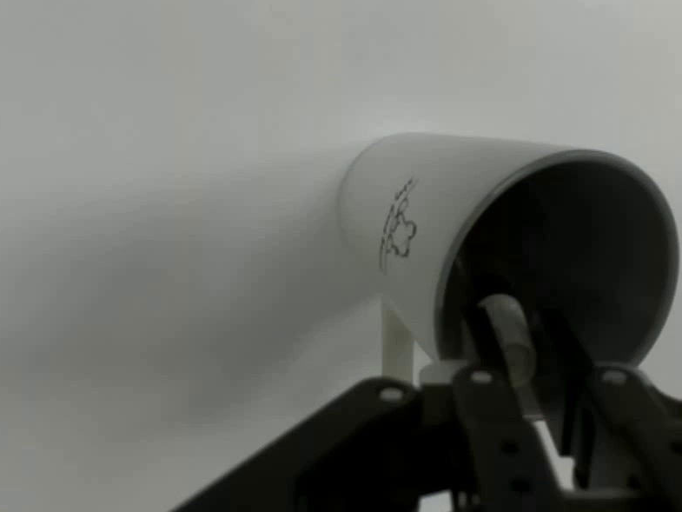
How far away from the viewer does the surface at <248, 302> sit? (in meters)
It's 0.290 m away.
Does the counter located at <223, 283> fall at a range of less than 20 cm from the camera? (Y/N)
N
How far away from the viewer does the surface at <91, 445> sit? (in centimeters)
Estimated at 29.0 cm.
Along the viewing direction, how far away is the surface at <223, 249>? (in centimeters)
Close to 28.1 cm.
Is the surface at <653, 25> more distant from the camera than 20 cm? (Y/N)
Y
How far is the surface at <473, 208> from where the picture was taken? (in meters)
The depth is 0.168 m.
